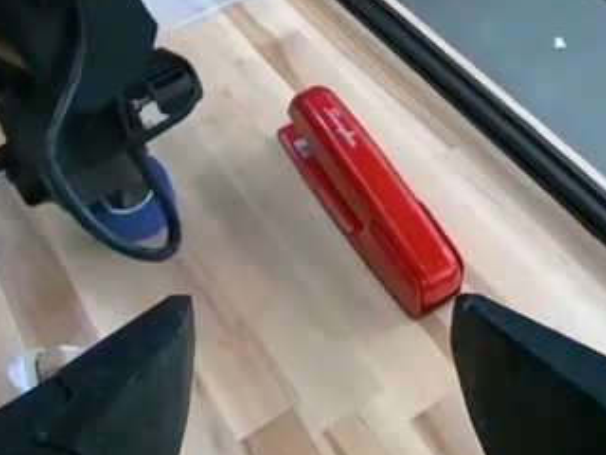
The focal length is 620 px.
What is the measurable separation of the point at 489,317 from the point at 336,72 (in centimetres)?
44.7

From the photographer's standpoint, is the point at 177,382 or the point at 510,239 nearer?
the point at 177,382

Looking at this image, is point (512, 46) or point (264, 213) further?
point (512, 46)

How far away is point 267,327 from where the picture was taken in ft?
1.306

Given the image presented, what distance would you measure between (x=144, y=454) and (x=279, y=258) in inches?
13.70

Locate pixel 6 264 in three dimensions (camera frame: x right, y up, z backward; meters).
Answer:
(-0.211, -0.026, -0.424)

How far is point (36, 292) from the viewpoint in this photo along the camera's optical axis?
41.2cm

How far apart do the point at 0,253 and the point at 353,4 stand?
0.366 m

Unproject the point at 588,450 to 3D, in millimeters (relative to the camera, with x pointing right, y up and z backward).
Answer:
(32, -25, -70)

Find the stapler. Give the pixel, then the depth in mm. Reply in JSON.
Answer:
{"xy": [374, 226], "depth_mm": 394}

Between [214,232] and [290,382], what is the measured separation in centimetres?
12.2

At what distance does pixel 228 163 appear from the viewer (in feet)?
1.536

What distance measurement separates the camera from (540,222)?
1.430ft

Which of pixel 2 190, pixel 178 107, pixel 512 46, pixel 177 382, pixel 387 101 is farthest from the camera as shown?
pixel 512 46

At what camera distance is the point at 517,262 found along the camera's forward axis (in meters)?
0.420

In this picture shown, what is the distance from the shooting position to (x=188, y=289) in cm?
41.3

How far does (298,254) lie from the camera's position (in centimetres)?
42.6

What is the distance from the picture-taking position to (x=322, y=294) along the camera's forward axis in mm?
409
